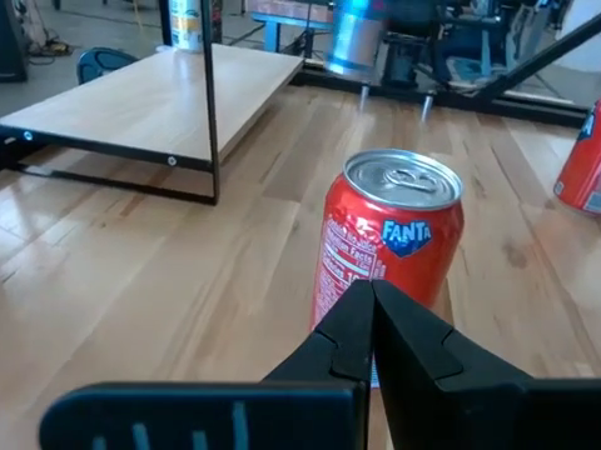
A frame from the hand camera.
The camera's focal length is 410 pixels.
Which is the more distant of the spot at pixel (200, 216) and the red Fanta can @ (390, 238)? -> spot at pixel (200, 216)
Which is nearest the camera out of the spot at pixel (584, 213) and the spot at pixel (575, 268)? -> spot at pixel (575, 268)
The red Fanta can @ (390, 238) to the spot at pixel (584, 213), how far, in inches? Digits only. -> 14
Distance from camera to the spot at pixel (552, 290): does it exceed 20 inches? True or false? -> False
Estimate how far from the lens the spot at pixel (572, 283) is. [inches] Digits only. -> 12
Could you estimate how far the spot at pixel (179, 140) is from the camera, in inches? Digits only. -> 15
